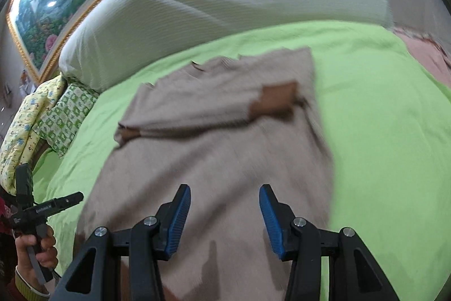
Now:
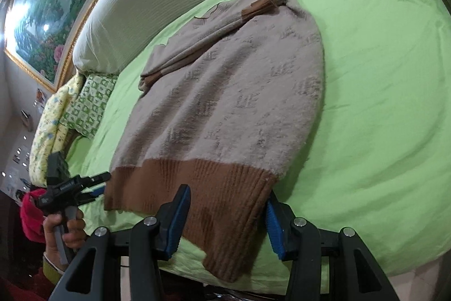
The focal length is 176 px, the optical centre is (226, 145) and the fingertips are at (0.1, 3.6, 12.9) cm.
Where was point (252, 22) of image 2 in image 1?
[260, 130]
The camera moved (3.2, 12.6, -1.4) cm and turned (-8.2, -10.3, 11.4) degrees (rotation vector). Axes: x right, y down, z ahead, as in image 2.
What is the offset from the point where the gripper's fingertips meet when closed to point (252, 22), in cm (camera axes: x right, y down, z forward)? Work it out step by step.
Same point in image 1: (260, 130)
Lens distortion: too large to triangulate
Depth by eye ≈ 21.9 cm
Right of the camera ≈ 4.1 cm
Down from the camera ≈ -18.9 cm
Offset = (right, down, depth) − fingertips = (4.1, -18.9, 21.9) − (0.1, 3.6, 12.9) = (4.0, -22.5, 9.0) cm
Would closing now pinch that exact spot? no
